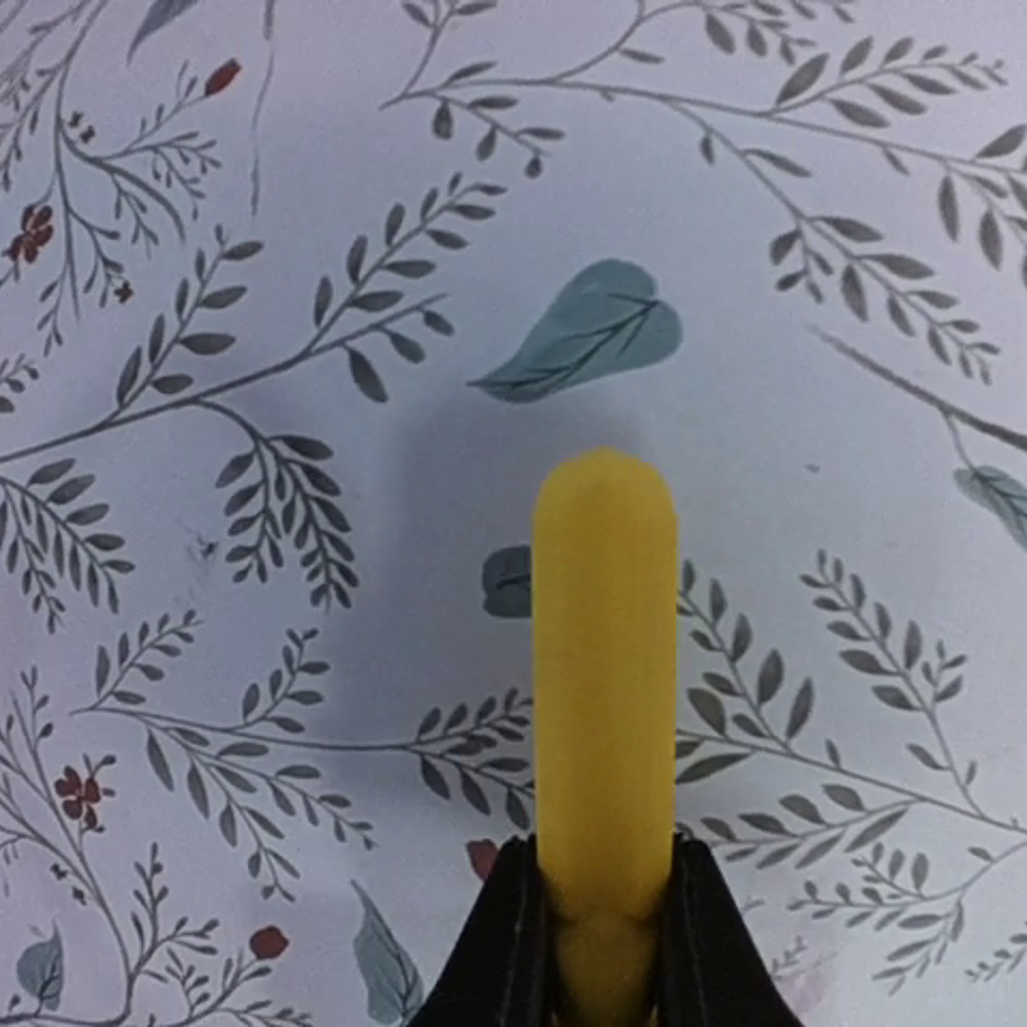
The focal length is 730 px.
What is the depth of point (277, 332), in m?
0.111
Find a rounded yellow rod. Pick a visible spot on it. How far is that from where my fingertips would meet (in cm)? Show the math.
Where the fingertips would meet: pixel (603, 872), depth ≈ 9.4 cm
Rounded yellow rod: pixel (604, 533), depth ≈ 7.9 cm
Forward = object depth - fingertip depth = 7.9 - 9.4 = -1.5 cm
Right of the fingertips ≈ 0.0 cm
Down from the fingertips ≈ -4.9 cm
Straight-line distance = √(forward² + right² + down²) = √((-1.5)² + 0.0² + (-4.9)²) = 5.1 cm
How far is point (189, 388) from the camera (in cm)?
11.1
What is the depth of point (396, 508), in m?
0.111
